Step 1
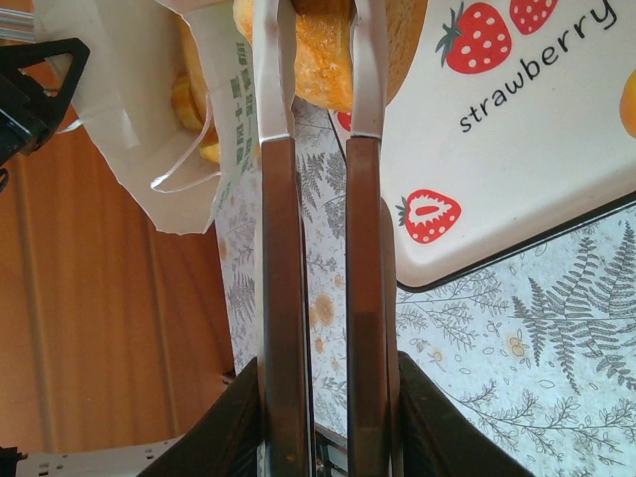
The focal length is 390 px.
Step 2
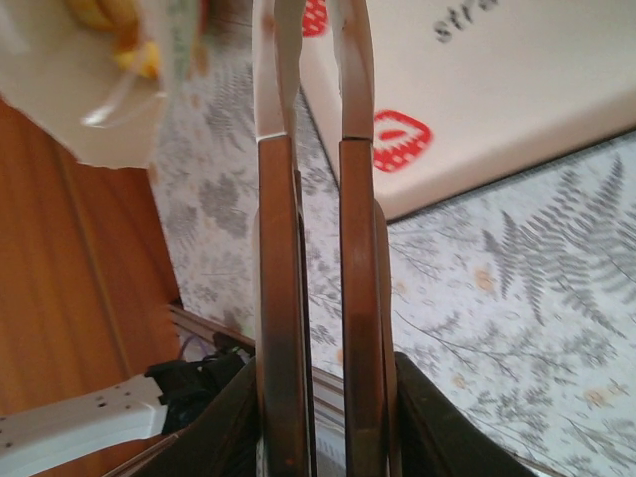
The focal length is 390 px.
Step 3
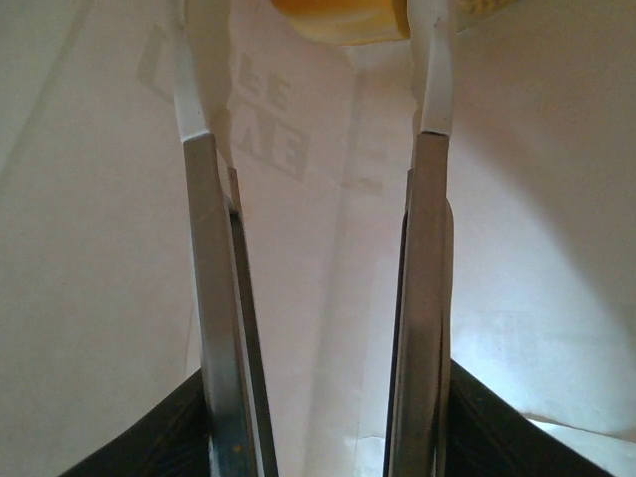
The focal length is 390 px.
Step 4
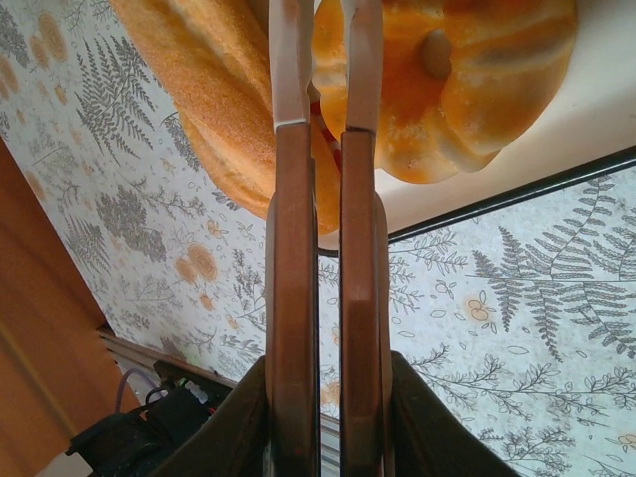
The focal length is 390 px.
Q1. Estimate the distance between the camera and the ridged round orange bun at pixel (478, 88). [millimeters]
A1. ~117 mm

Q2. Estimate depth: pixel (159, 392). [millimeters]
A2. ~547 mm

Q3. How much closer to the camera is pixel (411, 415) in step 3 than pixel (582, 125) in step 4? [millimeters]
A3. 71 mm

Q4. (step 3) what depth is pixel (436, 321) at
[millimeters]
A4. ~73 mm

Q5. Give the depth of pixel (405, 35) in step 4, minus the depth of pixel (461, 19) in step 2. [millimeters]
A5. -102 mm

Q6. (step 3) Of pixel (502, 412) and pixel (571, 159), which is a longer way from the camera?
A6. Pixel (571, 159)

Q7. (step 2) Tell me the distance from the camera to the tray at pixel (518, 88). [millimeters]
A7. ~220 mm

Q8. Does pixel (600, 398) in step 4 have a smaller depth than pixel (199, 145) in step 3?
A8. No

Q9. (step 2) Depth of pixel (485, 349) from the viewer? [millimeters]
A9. ~287 mm

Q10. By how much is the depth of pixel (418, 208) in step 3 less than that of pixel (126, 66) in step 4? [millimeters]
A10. 221 mm

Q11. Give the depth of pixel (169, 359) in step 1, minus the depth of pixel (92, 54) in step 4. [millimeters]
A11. 482 mm

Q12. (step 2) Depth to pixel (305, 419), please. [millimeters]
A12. ~73 mm

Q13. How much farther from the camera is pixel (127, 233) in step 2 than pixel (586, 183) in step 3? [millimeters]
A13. 606 mm

